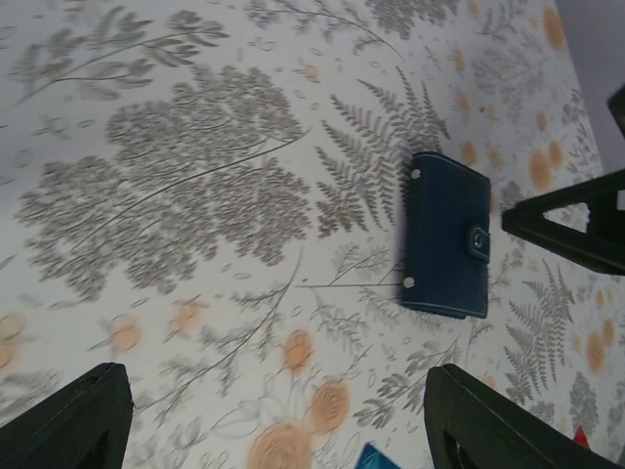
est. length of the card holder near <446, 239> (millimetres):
104
